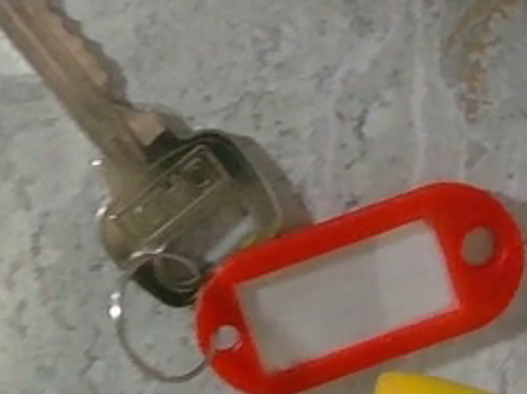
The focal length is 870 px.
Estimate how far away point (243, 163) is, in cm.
12.7
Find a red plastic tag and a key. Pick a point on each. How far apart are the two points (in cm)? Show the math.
Red plastic tag: pixel (319, 303), depth ≈ 12.6 cm
Key: pixel (194, 197), depth ≈ 12.7 cm
Gap across the image ≈ 2.4 cm
Depth gap = 12.7 - 12.6 = 0.1 cm
Straight-line distance = √(gap across the image² + depth gap²) = √(2.4² + 0.1²) = 2.4 cm
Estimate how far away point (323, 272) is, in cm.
12.6
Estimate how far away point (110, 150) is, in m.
0.127
